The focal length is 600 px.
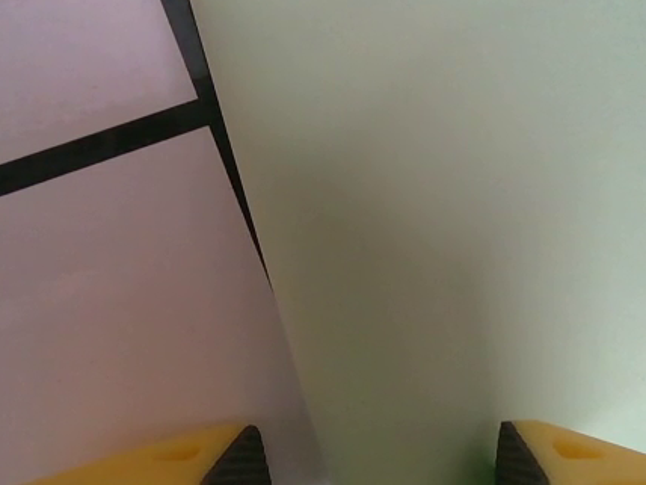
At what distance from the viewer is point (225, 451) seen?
0.081m

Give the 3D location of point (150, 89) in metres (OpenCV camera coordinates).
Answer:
(-0.024, -0.021, 0.085)

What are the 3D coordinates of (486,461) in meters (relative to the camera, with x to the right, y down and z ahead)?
(0.028, 0.037, 0.100)

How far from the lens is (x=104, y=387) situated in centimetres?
8.9

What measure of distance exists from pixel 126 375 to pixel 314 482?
0.034 m

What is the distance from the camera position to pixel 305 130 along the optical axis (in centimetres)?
8.9

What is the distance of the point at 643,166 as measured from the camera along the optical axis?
0.099 m

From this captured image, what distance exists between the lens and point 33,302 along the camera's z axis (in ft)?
0.283

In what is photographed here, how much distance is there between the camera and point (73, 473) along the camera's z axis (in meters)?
0.075

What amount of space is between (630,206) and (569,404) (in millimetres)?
36

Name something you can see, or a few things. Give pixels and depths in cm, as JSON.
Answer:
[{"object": "paper", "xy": [492, 165], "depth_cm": 9.4}]

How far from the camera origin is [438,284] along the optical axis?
0.314 ft

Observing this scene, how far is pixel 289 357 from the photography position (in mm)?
93

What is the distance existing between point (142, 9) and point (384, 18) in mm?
34

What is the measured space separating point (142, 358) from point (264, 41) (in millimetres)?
49
